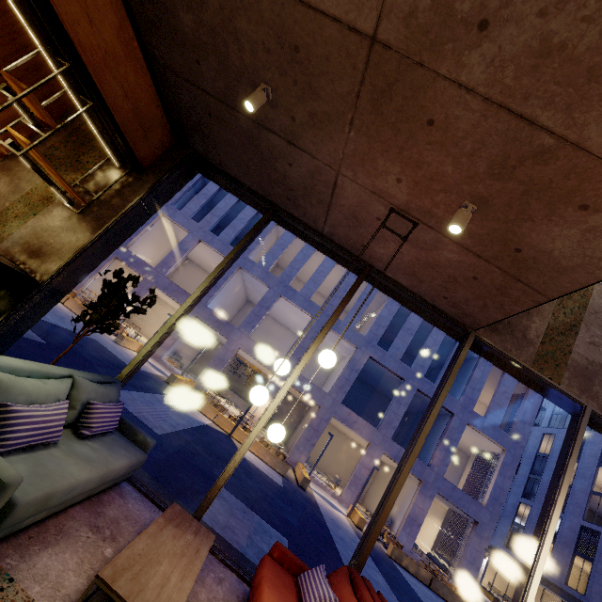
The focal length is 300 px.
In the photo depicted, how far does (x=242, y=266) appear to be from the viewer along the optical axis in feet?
77.2

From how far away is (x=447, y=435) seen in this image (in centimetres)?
2052

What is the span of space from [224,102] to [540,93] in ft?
12.0

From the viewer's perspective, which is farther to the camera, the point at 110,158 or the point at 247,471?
the point at 247,471

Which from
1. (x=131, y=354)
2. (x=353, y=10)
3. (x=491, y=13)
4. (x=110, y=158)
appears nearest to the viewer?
(x=491, y=13)

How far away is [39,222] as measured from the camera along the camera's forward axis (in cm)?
497

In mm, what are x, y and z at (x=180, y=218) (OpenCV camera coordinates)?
(-9845, -6703, 24516)

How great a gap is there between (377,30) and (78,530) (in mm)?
4945

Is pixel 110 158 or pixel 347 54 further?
pixel 110 158

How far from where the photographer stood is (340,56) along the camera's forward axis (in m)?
2.78

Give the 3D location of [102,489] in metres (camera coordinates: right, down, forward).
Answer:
(-2.06, 1.95, 3.11)

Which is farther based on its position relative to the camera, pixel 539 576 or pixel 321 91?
pixel 539 576

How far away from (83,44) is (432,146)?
4.32 metres

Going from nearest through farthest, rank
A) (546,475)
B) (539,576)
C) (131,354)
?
(539,576) → (131,354) → (546,475)

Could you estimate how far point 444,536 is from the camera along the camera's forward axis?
22.0 meters

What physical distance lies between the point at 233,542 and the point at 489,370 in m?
22.8

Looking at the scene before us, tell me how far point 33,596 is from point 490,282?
5.07 m

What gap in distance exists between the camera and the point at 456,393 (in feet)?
74.0

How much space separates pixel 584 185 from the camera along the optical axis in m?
2.45

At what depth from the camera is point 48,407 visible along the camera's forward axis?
8.04ft

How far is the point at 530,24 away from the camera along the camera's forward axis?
1.94 m

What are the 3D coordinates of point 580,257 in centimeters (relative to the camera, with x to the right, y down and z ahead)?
(272, -43, 293)

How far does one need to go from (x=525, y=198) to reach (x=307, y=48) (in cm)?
252
